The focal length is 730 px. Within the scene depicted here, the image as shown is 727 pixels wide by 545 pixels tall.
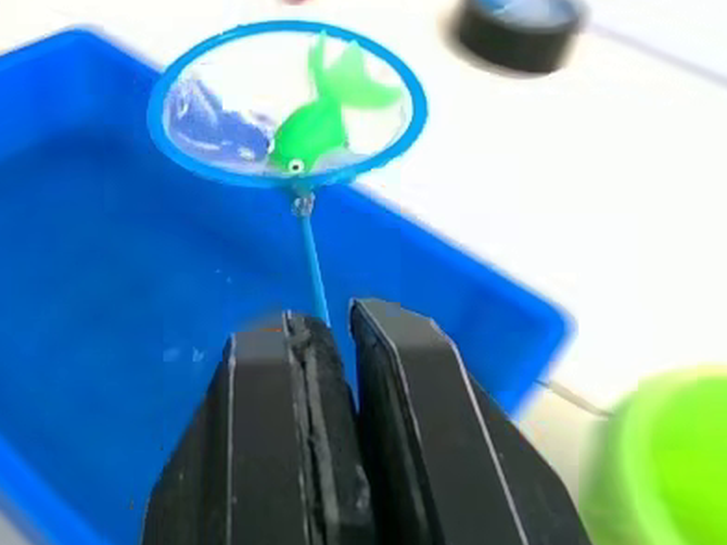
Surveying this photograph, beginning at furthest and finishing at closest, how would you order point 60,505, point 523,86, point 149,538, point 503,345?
point 523,86 → point 503,345 → point 60,505 → point 149,538

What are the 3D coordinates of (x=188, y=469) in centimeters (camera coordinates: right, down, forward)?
(-1.6, 1.8, 6.4)

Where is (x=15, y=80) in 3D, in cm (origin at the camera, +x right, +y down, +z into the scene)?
(-17.7, -9.8, 35.6)

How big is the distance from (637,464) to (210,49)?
178mm

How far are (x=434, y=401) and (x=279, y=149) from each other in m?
0.129

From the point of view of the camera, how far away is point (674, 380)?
0.245 metres

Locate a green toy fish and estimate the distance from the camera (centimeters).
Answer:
(312, 128), 19.8 centimeters

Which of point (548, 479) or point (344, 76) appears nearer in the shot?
point (548, 479)

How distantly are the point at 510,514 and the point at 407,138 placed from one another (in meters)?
0.143

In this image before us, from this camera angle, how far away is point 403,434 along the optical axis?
2.61 inches

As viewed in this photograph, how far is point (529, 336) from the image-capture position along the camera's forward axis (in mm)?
290

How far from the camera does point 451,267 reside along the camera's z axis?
29.9cm

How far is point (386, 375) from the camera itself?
2.86 inches

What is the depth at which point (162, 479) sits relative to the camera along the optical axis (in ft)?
0.212

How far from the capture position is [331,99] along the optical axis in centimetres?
20.9

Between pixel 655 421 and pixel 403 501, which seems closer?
pixel 403 501

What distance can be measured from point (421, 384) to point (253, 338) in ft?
0.066

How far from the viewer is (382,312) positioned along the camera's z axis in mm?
86
